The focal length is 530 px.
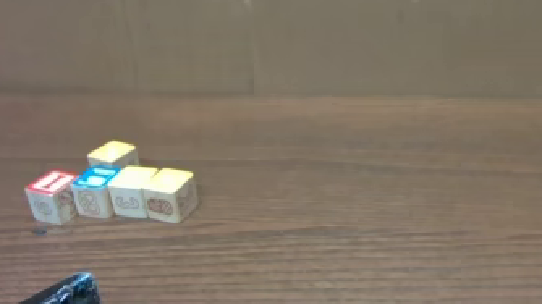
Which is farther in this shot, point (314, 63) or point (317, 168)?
point (314, 63)

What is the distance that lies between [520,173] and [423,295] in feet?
0.583

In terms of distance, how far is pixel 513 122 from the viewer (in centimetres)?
53.0

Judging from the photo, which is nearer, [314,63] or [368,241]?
[368,241]

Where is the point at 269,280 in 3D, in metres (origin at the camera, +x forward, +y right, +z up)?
(0.372, 0.001, -0.088)

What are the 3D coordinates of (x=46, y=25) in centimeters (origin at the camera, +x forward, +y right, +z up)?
(68.1, -27.2, 15.7)

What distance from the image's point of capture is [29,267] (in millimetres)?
415

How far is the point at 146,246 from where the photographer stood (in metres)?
0.421

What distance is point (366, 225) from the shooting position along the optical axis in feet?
1.348

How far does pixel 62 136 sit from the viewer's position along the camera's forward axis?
0.604m

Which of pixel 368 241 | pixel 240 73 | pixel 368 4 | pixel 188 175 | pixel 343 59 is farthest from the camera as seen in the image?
pixel 240 73

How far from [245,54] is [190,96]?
9.2cm

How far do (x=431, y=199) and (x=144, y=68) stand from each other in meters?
0.409

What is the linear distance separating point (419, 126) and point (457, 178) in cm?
10.3

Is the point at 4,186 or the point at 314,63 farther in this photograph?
the point at 314,63

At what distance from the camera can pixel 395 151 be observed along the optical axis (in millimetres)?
503

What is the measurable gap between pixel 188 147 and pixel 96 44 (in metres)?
0.223

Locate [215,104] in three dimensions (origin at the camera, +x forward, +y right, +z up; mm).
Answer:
(642, -63, 58)

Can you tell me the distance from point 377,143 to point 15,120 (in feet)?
1.388

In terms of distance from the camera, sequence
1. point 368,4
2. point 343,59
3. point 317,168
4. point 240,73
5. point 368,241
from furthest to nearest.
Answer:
point 240,73, point 343,59, point 368,4, point 317,168, point 368,241

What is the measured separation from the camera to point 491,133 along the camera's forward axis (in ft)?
1.689

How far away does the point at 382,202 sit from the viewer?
1.423 ft

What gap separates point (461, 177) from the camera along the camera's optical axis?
453mm
